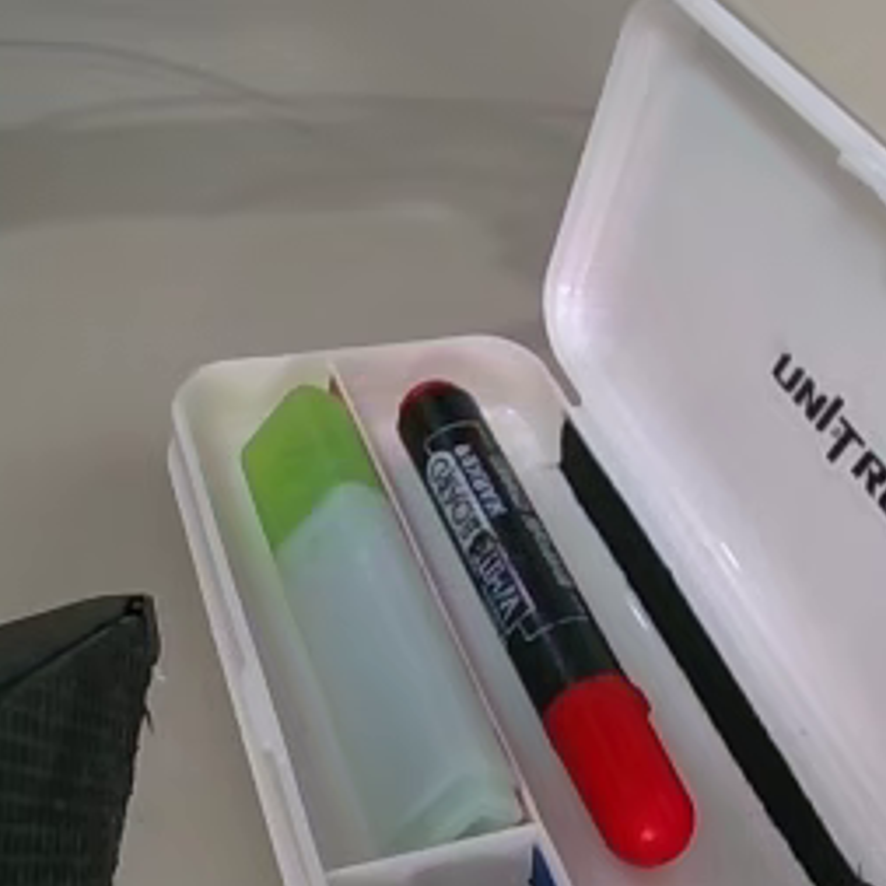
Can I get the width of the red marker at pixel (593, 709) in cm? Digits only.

1.6

